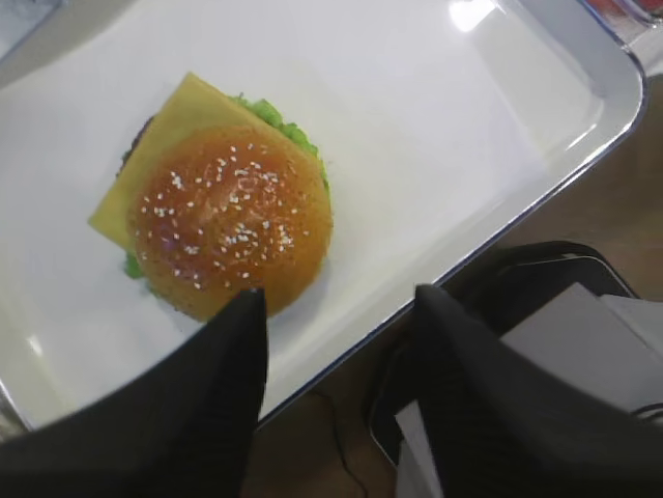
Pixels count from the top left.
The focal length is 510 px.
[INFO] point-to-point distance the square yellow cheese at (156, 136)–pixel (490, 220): 17.3 cm
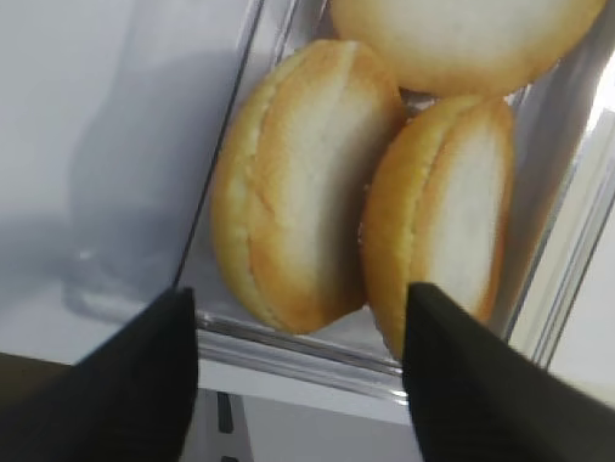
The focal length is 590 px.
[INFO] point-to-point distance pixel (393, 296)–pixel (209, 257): 8.6 cm
